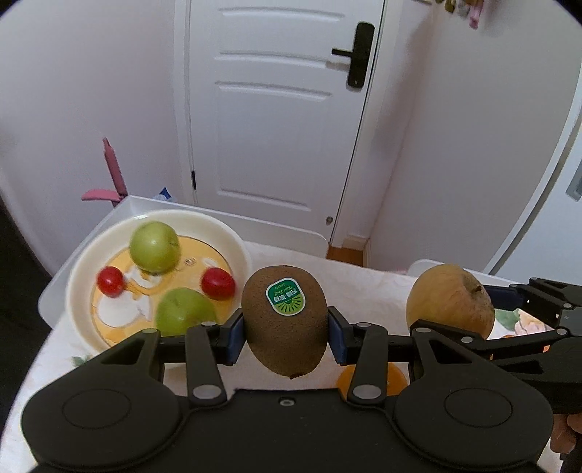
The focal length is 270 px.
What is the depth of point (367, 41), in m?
0.73
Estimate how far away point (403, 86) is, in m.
0.83
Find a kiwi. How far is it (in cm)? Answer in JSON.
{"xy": [284, 320], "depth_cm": 12.5}
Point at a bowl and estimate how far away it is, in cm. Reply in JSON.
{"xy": [82, 262], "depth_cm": 23.7}
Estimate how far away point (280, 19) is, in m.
0.74
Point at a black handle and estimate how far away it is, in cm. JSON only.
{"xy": [358, 55], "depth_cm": 77.8}
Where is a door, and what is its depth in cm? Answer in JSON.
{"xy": [276, 109], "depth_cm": 101.7}
